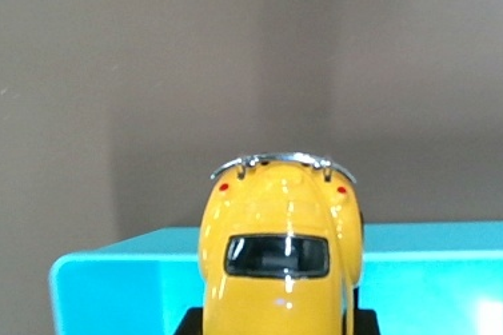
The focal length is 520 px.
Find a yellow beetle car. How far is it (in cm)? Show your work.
Position in the image: (280, 232)
Edge pixels: (204, 310), (352, 310)
Size in pixels = 352 - 204 = 148 px
True size ≈ 4.1 cm
Depth = focal length × true size / size in pixels = 520 × 4.1 / 148 = 14.4 cm
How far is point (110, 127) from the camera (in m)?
0.377
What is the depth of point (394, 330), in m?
0.350
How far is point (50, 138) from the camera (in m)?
0.386
